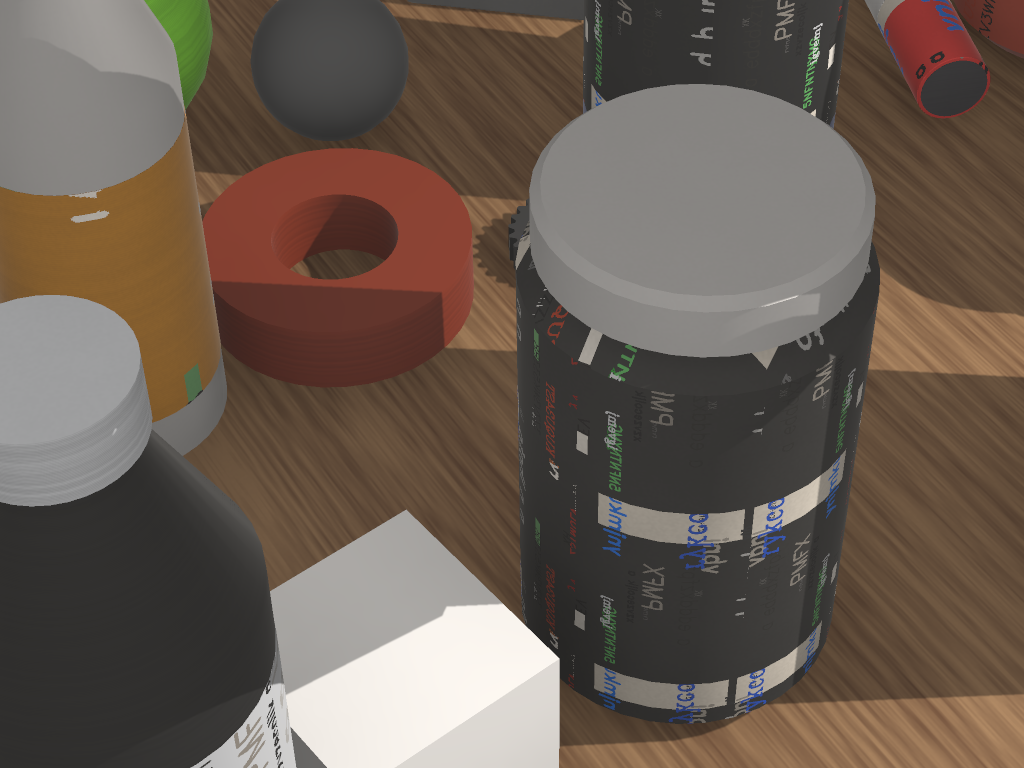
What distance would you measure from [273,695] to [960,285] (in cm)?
26.5

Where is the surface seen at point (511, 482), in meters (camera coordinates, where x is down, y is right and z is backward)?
(0.023, 0.000, -0.517)

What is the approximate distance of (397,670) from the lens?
1.372 feet

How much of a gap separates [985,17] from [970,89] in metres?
0.031

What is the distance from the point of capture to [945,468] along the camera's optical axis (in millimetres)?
518

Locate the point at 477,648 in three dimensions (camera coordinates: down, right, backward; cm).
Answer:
(5.1, -0.7, -42.2)

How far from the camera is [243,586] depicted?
13.46 inches

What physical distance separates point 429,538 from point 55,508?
13.6cm

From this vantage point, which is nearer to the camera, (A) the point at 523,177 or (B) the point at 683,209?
(B) the point at 683,209

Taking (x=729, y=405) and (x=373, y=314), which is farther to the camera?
(x=373, y=314)

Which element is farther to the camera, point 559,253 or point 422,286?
point 422,286

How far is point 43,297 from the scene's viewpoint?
0.323 metres

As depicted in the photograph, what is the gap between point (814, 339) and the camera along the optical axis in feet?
1.294

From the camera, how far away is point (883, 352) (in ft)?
1.789

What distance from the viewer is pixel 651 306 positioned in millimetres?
380

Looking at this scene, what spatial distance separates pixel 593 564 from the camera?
43.3cm

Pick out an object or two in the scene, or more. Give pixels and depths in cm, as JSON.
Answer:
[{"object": "jar", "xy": [690, 395], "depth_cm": 39.0}]

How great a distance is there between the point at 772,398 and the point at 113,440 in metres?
0.133
